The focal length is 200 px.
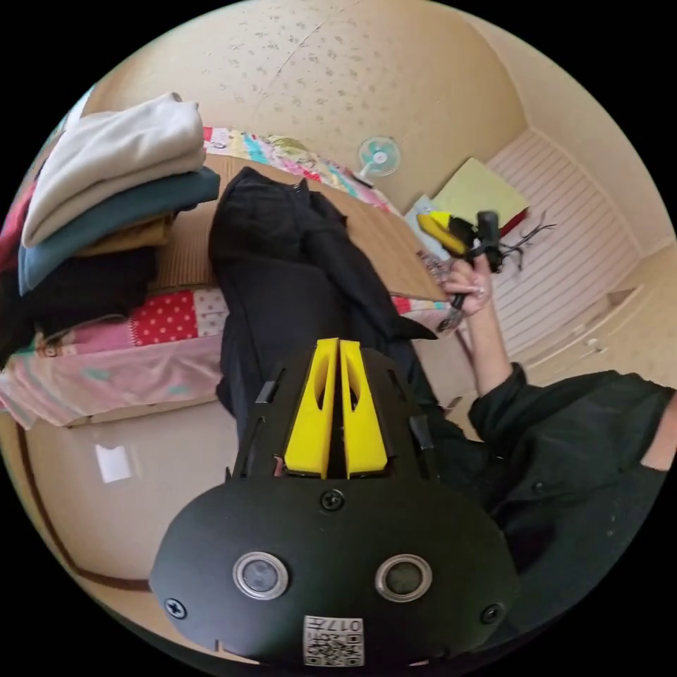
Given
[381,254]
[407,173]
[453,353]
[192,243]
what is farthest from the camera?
[453,353]

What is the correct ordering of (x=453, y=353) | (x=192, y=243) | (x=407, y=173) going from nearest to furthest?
(x=192, y=243)
(x=407, y=173)
(x=453, y=353)

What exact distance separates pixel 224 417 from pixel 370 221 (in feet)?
5.010

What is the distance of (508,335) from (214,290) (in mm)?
3877

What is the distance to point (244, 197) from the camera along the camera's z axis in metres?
0.564

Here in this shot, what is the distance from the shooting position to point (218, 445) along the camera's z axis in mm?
876

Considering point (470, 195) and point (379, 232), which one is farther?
point (470, 195)

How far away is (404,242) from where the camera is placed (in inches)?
53.17

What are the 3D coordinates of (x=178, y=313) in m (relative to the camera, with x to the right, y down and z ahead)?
(-0.356, -0.070, 0.338)

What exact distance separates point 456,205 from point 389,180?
3.882ft

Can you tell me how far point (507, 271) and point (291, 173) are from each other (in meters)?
3.346

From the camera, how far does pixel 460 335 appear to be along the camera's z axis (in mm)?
3335

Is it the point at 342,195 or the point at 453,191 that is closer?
the point at 342,195

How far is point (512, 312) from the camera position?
8.391ft

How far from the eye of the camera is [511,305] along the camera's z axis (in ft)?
8.317

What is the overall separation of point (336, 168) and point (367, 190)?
41.9 centimetres

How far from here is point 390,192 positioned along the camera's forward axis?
2436mm

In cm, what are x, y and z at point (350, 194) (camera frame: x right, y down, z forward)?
(5.8, -120.7, 131.5)

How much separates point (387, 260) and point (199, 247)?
34.94 inches

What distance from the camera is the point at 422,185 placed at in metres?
2.417

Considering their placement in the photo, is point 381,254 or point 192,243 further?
point 381,254

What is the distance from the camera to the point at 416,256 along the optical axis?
4.435ft

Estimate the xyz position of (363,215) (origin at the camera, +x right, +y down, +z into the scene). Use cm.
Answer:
(14.2, -89.1, 118.7)
